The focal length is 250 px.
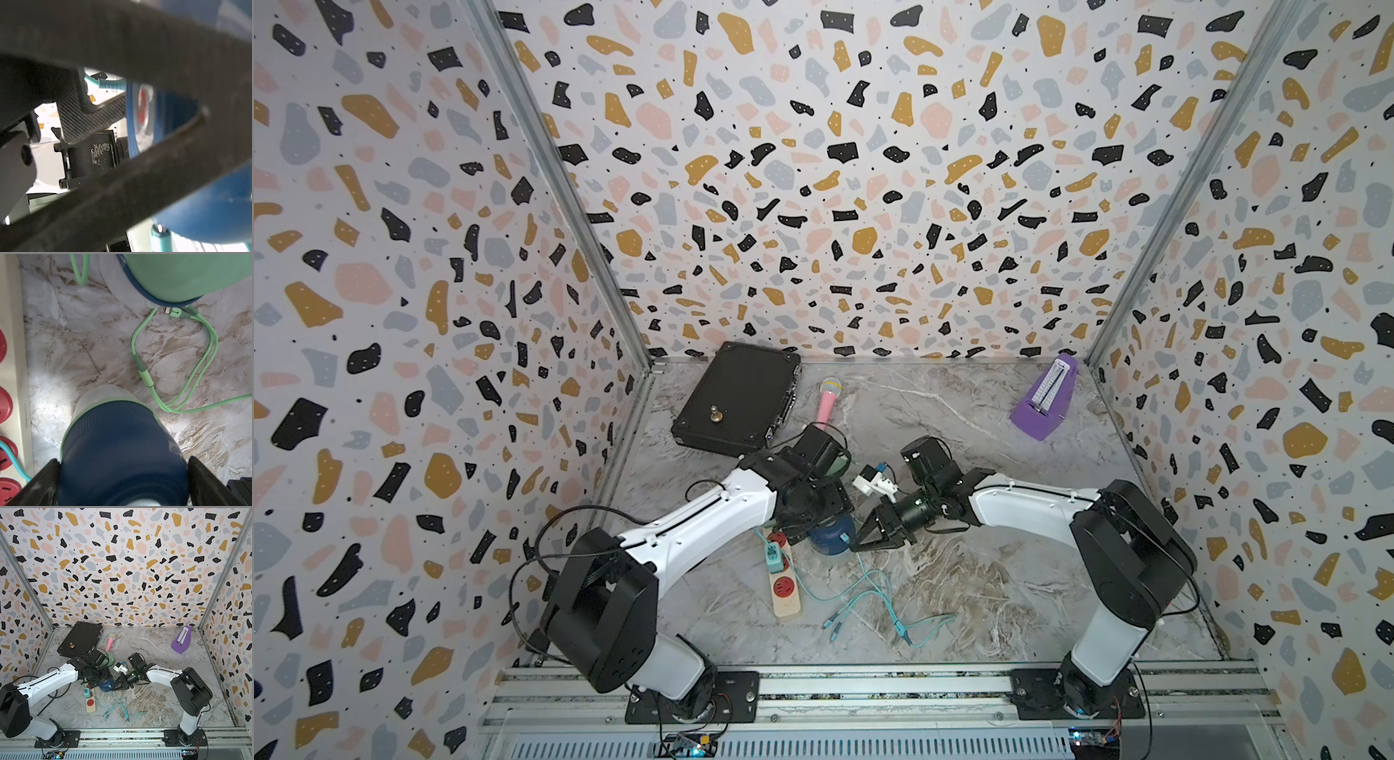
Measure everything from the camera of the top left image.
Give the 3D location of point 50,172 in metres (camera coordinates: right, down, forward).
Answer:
(-0.099, 0.060, 0.349)

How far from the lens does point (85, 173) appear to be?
0.35 metres

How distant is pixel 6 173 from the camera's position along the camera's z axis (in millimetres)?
91

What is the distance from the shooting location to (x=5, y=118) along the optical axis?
0.10m

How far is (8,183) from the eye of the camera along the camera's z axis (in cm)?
9.0

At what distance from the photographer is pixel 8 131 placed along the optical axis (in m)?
0.11

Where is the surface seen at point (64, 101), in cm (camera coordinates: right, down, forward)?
(-3.0, -1.1, 13.5)

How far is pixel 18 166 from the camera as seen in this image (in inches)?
3.87

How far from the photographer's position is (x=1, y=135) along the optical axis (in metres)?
0.10

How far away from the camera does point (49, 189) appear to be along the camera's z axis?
34.7cm

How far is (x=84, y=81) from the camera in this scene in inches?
5.33

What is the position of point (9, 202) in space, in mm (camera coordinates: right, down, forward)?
(-38, 25, 89)
